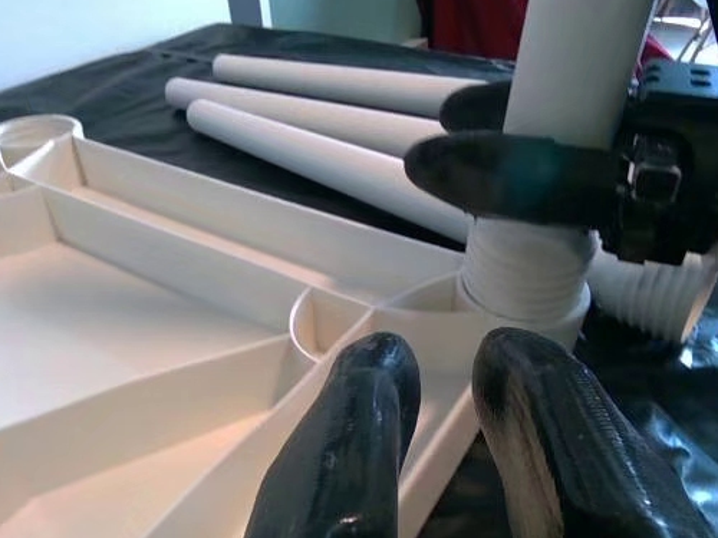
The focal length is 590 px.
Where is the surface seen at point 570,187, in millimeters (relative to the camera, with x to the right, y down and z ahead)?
(65, -25, 175)

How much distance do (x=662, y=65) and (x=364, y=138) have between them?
221 mm

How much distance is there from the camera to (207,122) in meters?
0.449

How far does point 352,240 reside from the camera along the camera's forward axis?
0.272 meters

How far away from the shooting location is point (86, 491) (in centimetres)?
18.8

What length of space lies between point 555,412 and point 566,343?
17.0 cm

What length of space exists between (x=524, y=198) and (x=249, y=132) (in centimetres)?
27.9

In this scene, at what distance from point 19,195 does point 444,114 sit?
0.218 m

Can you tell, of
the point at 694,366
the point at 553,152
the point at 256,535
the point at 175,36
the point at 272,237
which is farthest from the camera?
the point at 175,36

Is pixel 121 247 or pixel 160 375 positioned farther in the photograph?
pixel 121 247

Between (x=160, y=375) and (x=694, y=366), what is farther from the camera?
(x=694, y=366)

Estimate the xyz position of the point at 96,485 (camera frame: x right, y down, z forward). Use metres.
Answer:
(-0.085, 0.070, 0.189)

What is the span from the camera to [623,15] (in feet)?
0.520

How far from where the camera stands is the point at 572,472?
60mm

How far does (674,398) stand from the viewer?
0.229 m

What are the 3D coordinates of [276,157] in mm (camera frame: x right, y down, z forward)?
(-56, -76, 402)

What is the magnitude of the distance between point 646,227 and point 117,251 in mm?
243

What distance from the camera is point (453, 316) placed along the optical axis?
0.729 ft

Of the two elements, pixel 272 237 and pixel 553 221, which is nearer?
pixel 553 221

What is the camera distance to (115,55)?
2.194 feet

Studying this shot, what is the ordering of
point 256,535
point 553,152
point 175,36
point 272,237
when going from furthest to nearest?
1. point 175,36
2. point 272,237
3. point 553,152
4. point 256,535

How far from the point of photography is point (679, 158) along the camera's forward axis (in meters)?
0.165
